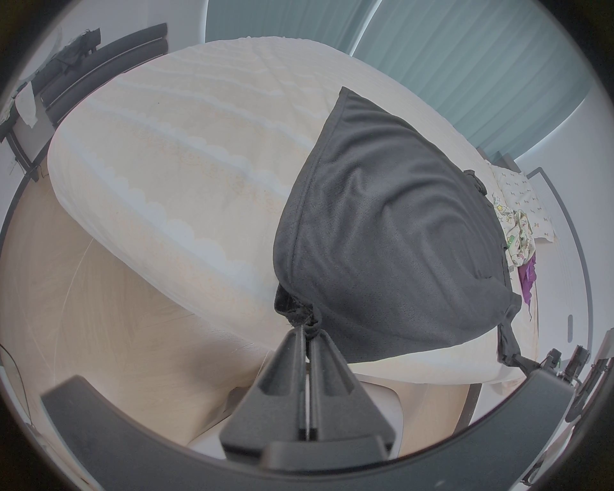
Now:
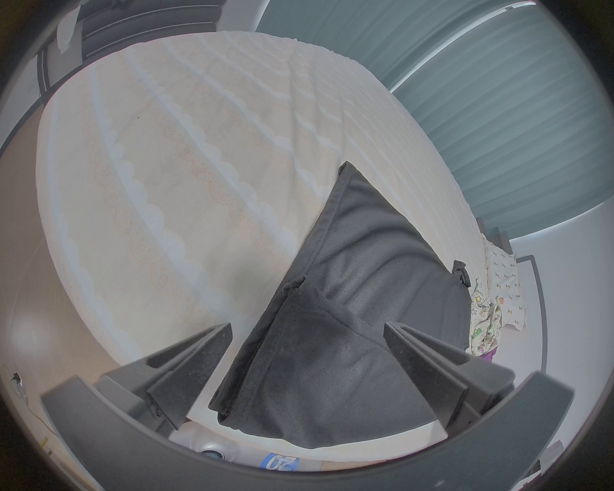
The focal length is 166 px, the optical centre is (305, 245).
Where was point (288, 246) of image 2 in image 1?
[307, 143]
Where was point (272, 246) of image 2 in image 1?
[295, 143]
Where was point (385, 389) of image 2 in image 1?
[444, 261]
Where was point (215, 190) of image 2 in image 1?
[239, 121]
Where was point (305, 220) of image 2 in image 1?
[314, 129]
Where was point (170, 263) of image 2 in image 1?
[218, 161]
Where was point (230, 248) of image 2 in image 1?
[263, 146]
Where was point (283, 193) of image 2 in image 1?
[290, 117]
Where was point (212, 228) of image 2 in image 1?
[245, 138]
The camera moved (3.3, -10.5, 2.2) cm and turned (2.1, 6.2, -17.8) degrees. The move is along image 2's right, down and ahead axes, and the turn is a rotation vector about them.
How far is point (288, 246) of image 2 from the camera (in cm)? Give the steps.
Match in image 1: (307, 143)
Lens distortion: too large to triangulate
Depth by eye ~ 15.0 cm
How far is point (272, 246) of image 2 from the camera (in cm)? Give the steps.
Match in image 1: (295, 143)
Lens distortion: too large to triangulate
Depth by eye ~ 14.3 cm
